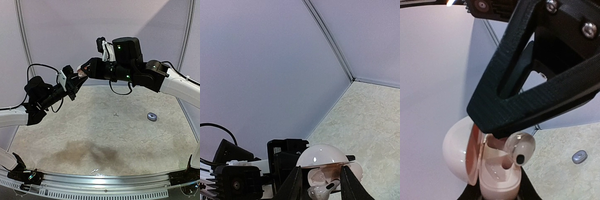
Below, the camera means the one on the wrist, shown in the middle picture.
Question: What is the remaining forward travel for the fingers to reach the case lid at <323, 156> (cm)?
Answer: 1.1cm

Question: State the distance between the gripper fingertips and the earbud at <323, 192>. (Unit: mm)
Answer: 19mm

